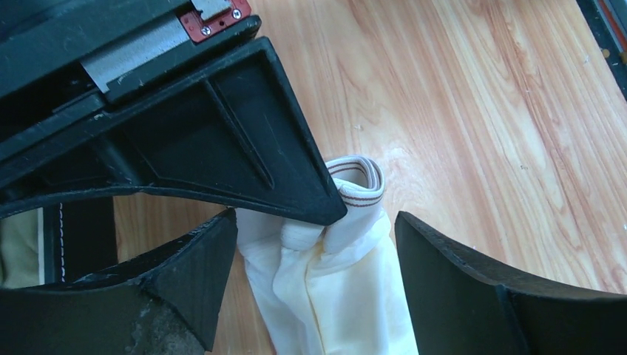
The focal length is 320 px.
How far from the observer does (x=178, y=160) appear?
11.3 centimetres

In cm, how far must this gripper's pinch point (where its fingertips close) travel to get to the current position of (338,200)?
1.7

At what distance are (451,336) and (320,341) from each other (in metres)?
0.105

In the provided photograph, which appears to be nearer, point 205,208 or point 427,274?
point 427,274

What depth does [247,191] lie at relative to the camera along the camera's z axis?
0.124 meters

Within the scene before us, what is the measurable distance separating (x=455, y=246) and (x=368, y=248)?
8.1cm

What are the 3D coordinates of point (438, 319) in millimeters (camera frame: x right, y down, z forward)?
(36, 42, 97)

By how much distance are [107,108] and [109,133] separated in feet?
0.034

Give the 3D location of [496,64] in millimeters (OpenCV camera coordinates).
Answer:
(127, -83, 227)

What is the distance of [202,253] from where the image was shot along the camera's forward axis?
4.03 inches

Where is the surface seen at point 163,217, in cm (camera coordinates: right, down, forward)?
(-9.9, 2.4, 20.2)

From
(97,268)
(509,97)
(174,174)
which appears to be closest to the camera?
(174,174)

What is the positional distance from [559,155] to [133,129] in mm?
247

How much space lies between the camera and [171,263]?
3.31 inches

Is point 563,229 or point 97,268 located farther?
point 563,229

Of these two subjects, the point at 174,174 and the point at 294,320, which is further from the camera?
the point at 294,320

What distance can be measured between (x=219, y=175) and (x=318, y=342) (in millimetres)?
112

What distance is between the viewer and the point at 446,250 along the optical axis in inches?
3.86

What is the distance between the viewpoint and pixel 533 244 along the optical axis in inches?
7.84

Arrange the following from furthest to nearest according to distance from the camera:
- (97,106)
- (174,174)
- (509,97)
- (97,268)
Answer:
(509,97)
(97,268)
(174,174)
(97,106)

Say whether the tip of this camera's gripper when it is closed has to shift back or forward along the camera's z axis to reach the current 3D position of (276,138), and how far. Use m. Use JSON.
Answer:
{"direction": "back", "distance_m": 0.029}

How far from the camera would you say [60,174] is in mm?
103

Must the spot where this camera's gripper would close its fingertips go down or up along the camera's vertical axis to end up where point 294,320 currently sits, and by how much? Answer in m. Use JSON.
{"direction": "down", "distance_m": 0.060}

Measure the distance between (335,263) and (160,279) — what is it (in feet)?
0.371

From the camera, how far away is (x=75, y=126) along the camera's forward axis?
9.0 centimetres

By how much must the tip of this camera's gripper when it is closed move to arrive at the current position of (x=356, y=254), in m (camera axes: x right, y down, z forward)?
(0.022, 0.024, 0.028)

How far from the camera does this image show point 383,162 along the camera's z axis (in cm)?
21.1
